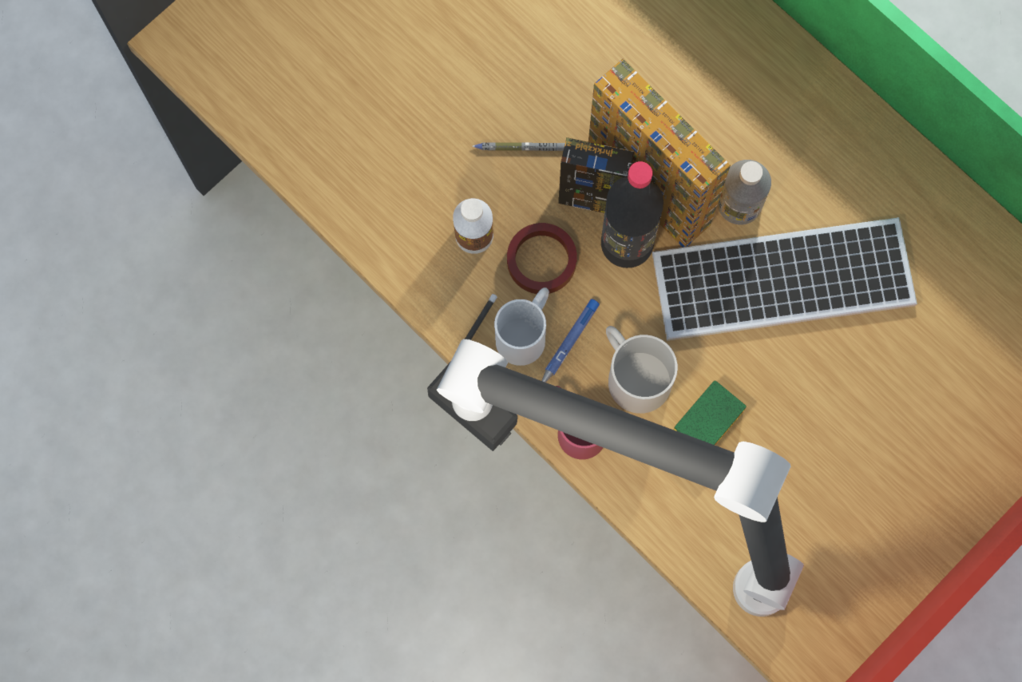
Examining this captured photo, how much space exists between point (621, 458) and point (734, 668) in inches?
30.08

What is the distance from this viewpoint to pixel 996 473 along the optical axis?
245.3 centimetres

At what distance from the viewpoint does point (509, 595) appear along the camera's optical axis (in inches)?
122.05

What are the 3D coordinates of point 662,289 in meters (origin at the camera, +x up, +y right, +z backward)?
(0.073, 0.215, -2.506)

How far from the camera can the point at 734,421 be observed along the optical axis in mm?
2439

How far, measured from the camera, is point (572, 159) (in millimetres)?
2381

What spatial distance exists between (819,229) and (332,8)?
2.589 ft

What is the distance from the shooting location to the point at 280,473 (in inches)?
124.23

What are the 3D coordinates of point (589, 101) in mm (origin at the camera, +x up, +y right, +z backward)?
(352, 115, -2591)

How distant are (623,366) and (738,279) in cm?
20.5

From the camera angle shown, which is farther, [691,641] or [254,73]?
[691,641]

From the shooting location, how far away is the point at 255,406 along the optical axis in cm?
318.5

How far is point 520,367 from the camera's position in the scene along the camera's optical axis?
2494mm

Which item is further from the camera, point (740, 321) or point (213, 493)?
point (213, 493)

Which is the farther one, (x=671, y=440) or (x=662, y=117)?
(x=662, y=117)

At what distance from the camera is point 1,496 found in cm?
314.9

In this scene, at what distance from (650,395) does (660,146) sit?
37.6 cm
